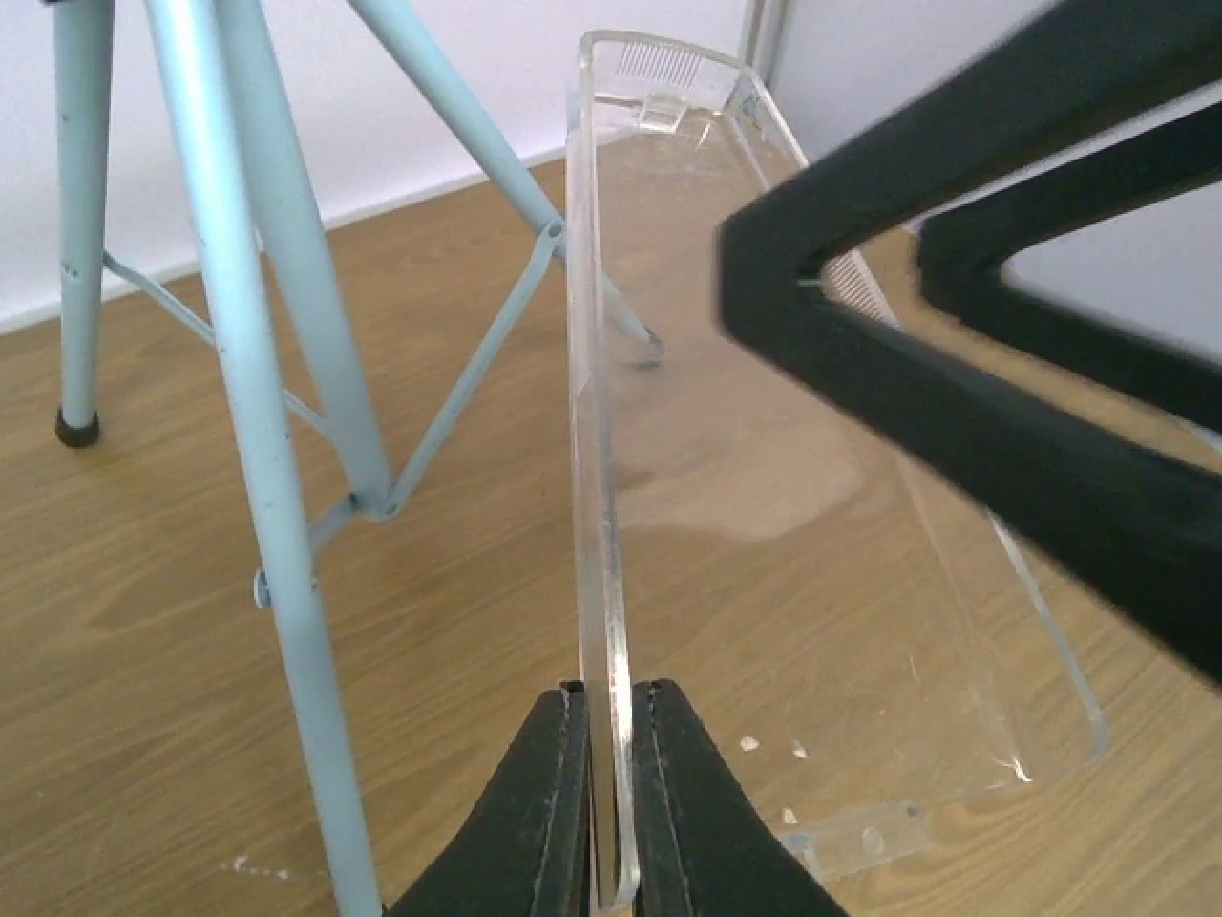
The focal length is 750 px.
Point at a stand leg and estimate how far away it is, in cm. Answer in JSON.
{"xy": [350, 858], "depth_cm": 23.4}
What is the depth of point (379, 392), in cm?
43.0
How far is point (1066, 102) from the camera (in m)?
0.060
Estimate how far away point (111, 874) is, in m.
0.278
